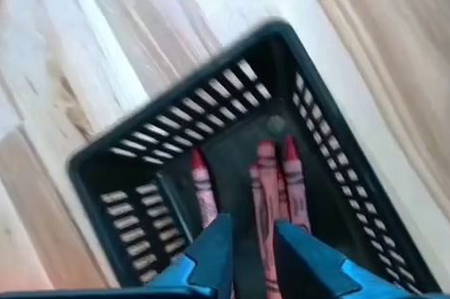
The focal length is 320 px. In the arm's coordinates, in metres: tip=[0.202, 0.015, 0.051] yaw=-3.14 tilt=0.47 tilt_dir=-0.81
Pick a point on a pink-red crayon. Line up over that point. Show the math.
Pink-red crayon: pixel (292, 164)
Spot straight below the gripper: (286, 210)
Offset right in the image ≈ 0.003 m
Offset up in the image ≈ 0.024 m
Image right, in the arm's axes = (cos(yaw), sin(yaw)) = (cos(-3.14), sin(-3.14)) = (-1.000, -0.002)
Image up, in the arm's axes = (-sin(yaw), cos(yaw)) = (0.002, -1.000)
Move = offset right · image right + offset up · image up = 0.003 · (-1.000, -0.002) + 0.024 · (0.002, -1.000) = (-0.003, -0.024) m
New position = tip + move = (0.202, 0.015) + (-0.003, -0.024) = (0.199, -0.009) m
Distance to move = √((-0.003)² + (-0.024)²) = 0.024 m
Already lined up (within 0.02 m)? 0.024 ≥ 0.02, so no
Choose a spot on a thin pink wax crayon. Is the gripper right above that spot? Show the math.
Thin pink wax crayon: pixel (199, 167)
Spot straight below the gripper: (286, 210)
Offset right in the image ≈ -0.048 m
Offset up in the image ≈ 0.022 m
Image right, in the arm's axes = (cos(yaw), sin(yaw)) = (cos(-3.14), sin(-3.14)) = (-1.000, -0.002)
Image up, in the arm's axes = (-sin(yaw), cos(yaw)) = (0.002, -1.000)
Move = offset right · image right + offset up · image up = -0.048 · (-1.000, -0.002) + 0.022 · (0.002, -1.000) = (0.048, -0.022) m
New position = tip + move = (0.202, 0.015) + (0.048, -0.022) = (0.250, -0.007) m
Distance to move = √(0.048² + (-0.022)²) = 0.053 m
Lined up (within 0.02 m)? 0.053 ≥ 0.02, so no
